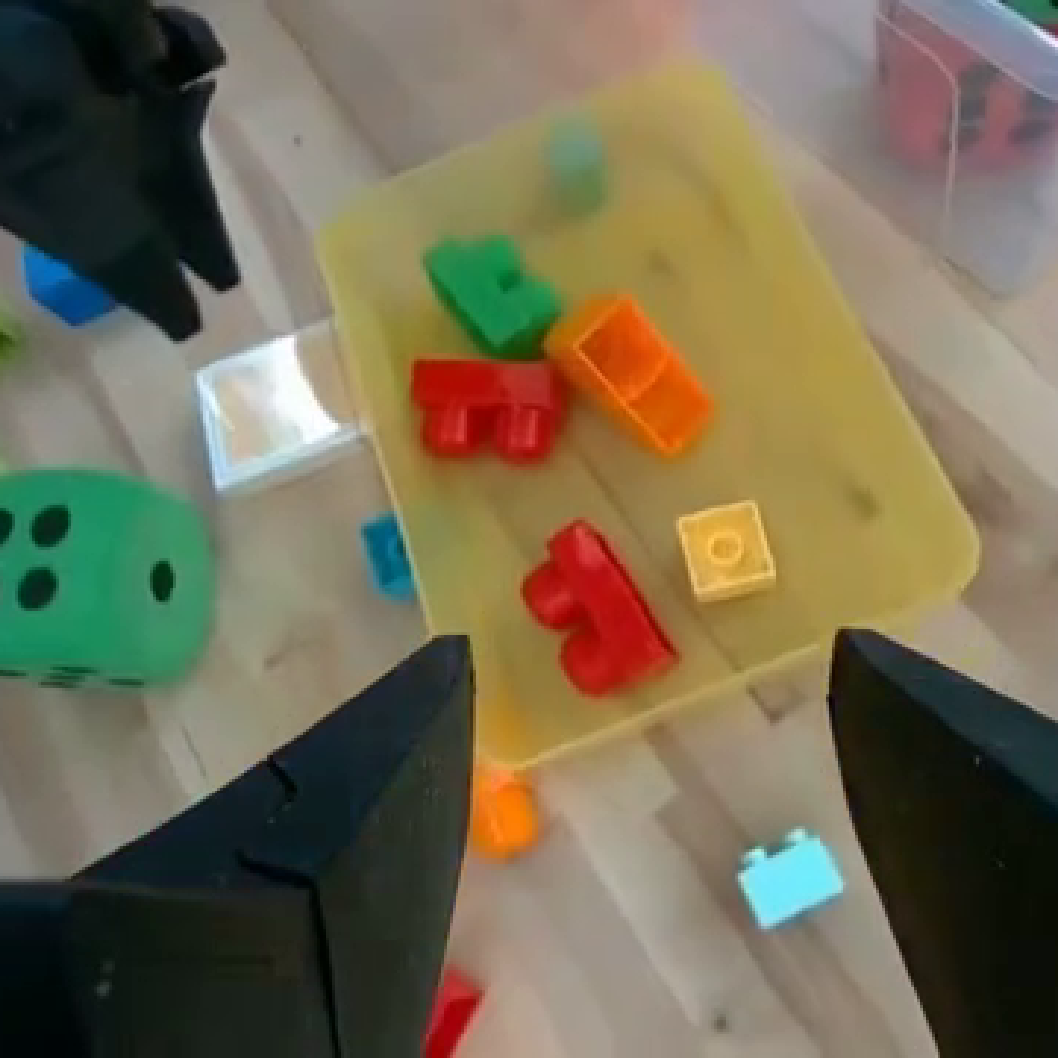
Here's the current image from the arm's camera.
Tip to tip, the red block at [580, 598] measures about 6 cm.
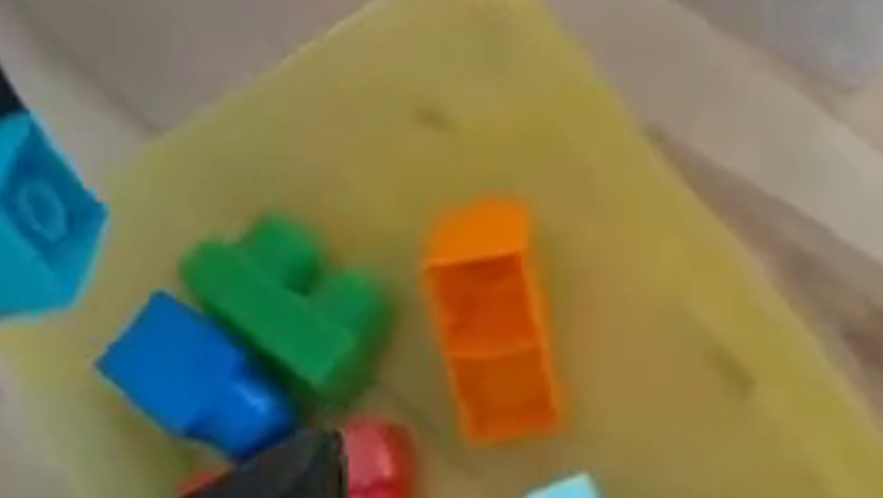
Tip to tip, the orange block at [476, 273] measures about 8 cm.
